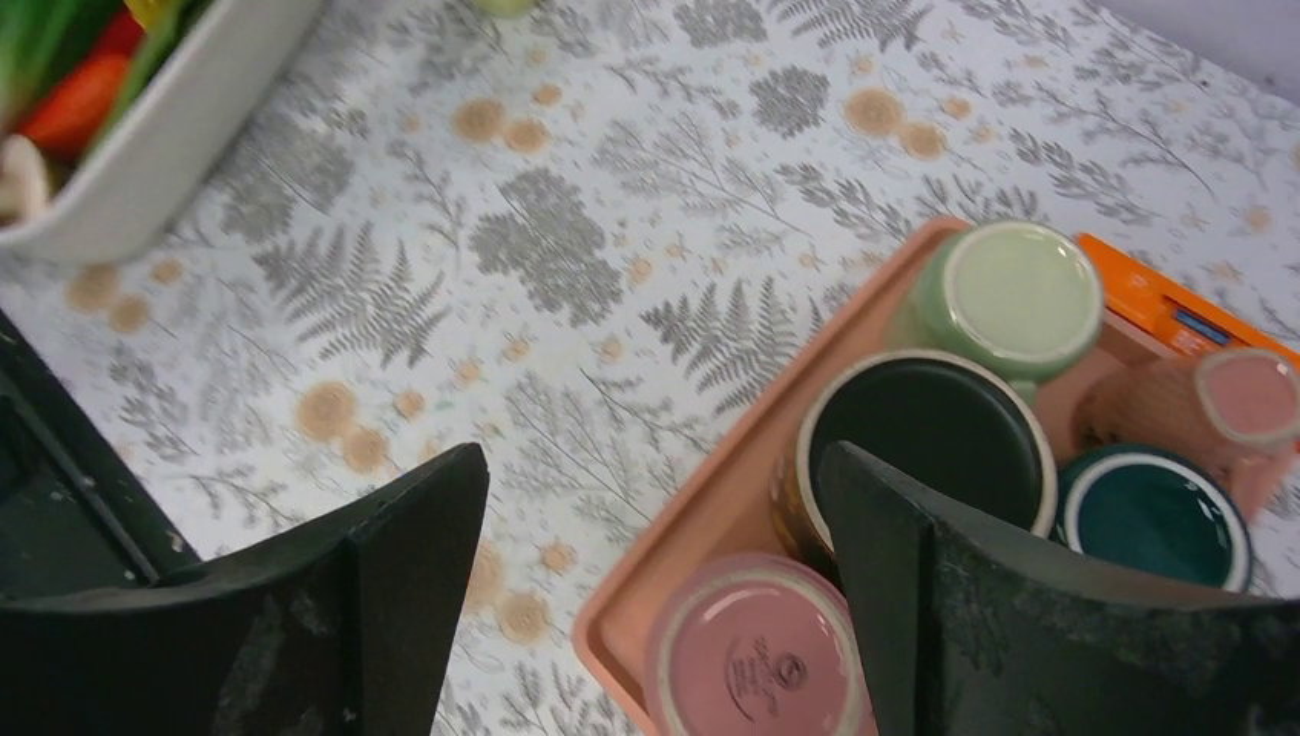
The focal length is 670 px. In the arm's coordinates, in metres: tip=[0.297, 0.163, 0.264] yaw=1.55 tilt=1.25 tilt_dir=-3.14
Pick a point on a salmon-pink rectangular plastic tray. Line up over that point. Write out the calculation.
Salmon-pink rectangular plastic tray: pixel (715, 522)
Spot straight below the gripper: (690, 562)
Offset right in the picture: about 0.015 m
Offset up in the picture: about 0.021 m
Picture right, in the arm's axes = (cos(yaw), sin(yaw)) = (cos(1.55), sin(1.55)) = (0.021, 1.000)
Picture up, in the arm's axes = (-sin(yaw), cos(yaw)) = (-1.000, 0.021)
Move = offset right * picture right + offset up * picture up = 0.015 * (0.021, 1.000) + 0.021 * (-1.000, 0.021) = (-0.021, 0.015) m
Goal = tip + move = (0.297, 0.163) + (-0.021, 0.015) = (0.276, 0.178) m
Distance to move = sqrt((-0.021)^2 + 0.015^2) = 0.026 m
Lined up before the move (within 0.02 m)? 0.026 >= 0.02, so no
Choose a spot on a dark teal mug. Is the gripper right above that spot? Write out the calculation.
Dark teal mug: pixel (1148, 517)
Spot straight below the gripper: (690, 562)
Offset right in the picture: about 0.197 m
Offset up in the picture: about 0.007 m
Picture right, in the arm's axes = (cos(yaw), sin(yaw)) = (cos(1.55), sin(1.55)) = (0.021, 1.000)
Picture up, in the arm's axes = (-sin(yaw), cos(yaw)) = (-1.000, 0.021)
Move = offset right * picture right + offset up * picture up = 0.197 * (0.021, 1.000) + 0.007 * (-1.000, 0.021) = (-0.003, 0.197) m
Goal = tip + move = (0.297, 0.163) + (-0.003, 0.197) = (0.294, 0.360) m
Distance to move = sqrt((-0.003)^2 + 0.197^2) = 0.197 m
Lined up (within 0.02 m)? 0.197 >= 0.02, so no
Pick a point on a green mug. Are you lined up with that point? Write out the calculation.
Green mug: pixel (1004, 302)
Spot straight below the gripper: (690, 562)
Offset right in the picture: about 0.152 m
Offset up in the picture: about 0.105 m
Picture right, in the arm's axes = (cos(yaw), sin(yaw)) = (cos(1.55), sin(1.55)) = (0.021, 1.000)
Picture up, in the arm's axes = (-sin(yaw), cos(yaw)) = (-1.000, 0.021)
Move = offset right * picture right + offset up * picture up = 0.152 * (0.021, 1.000) + 0.105 * (-1.000, 0.021) = (-0.102, 0.154) m
Goal = tip + move = (0.297, 0.163) + (-0.102, 0.154) = (0.195, 0.317) m
Distance to move = sqrt((-0.102)^2 + 0.154^2) = 0.185 m
Lined up (within 0.02 m)? 0.185 >= 0.02, so no
